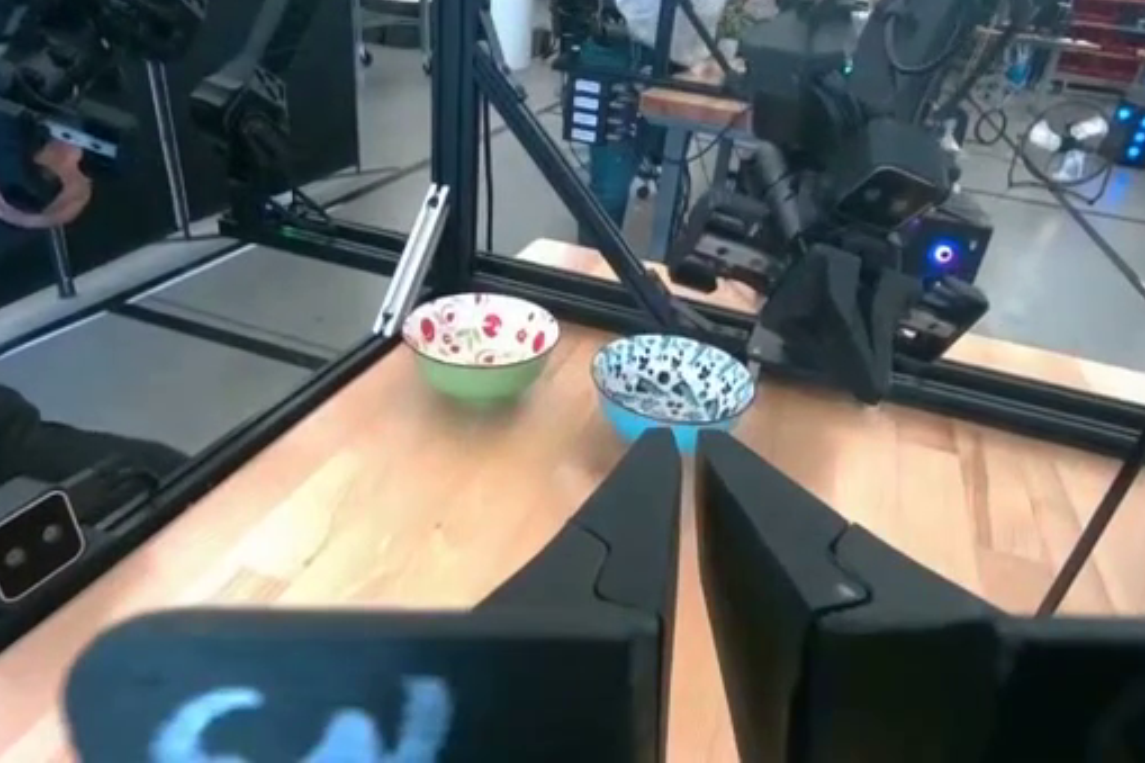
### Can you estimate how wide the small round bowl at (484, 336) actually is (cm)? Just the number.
12.0

